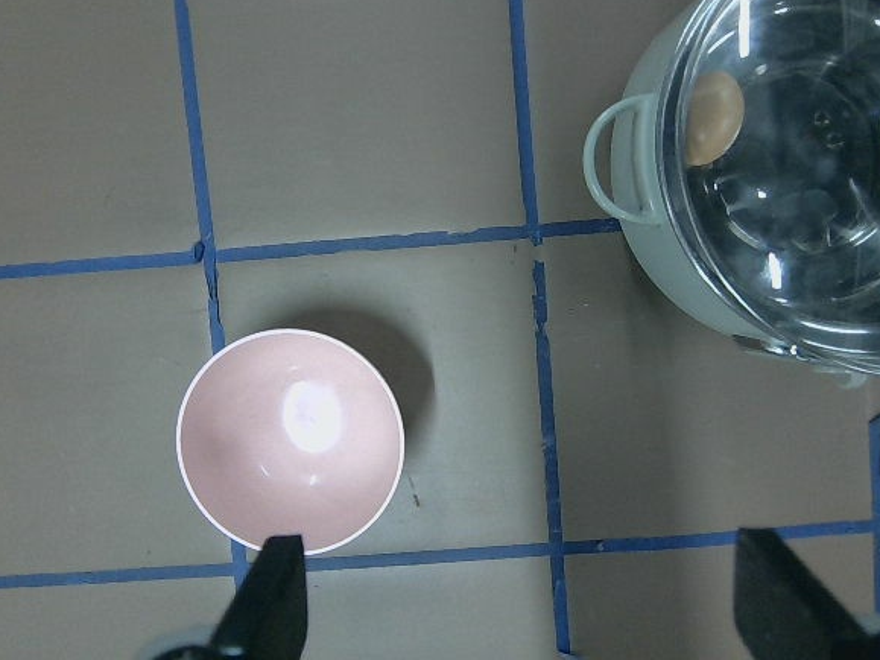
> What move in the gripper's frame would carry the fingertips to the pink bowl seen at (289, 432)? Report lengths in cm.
14 centimeters to the left, 8 centimeters down, 35 centimeters forward.
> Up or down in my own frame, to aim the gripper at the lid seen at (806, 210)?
Up.
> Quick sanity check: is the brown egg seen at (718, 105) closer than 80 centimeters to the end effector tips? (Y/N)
Y.
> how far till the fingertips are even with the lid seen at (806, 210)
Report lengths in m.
0.32 meters.
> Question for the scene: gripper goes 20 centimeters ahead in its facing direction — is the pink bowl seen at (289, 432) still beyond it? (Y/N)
Y.
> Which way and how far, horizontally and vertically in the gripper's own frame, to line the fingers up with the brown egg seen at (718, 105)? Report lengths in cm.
14 centimeters to the right, 14 centimeters up.
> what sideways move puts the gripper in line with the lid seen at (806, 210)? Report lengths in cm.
21 centimeters to the right.
